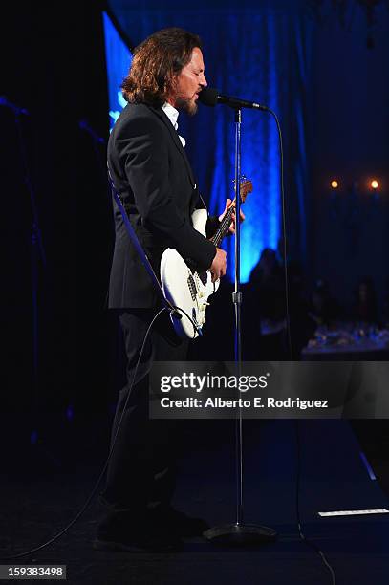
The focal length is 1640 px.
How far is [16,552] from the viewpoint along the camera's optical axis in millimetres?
5082

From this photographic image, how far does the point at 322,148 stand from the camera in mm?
22906

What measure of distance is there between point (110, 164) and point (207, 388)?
2.67ft

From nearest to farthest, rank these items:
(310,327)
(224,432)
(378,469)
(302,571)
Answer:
(302,571) → (378,469) → (224,432) → (310,327)

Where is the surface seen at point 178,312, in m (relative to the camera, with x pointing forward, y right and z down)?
(5.04, -0.05, 0.06)

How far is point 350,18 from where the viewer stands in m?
23.1

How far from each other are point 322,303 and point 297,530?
33.3ft

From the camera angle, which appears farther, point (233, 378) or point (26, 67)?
point (26, 67)

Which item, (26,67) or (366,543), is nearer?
(366,543)

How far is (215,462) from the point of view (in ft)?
25.7

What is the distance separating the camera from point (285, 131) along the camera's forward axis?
22437mm

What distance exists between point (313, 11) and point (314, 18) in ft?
0.32

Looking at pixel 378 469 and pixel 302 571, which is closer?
pixel 302 571

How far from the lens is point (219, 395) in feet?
18.4

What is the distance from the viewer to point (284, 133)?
74.0 ft

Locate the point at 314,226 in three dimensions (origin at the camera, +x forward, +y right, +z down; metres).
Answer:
(22.58, 1.66, -0.91)

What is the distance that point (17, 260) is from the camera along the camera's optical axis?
1062cm

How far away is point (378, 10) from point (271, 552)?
1858cm

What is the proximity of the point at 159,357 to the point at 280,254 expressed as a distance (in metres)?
16.4

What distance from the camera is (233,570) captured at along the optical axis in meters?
4.76

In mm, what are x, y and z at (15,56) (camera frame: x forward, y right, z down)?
(10039, -1094, -1443)

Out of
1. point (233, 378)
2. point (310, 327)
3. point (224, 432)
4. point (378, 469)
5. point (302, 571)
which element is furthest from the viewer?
point (310, 327)

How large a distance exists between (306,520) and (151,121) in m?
1.64
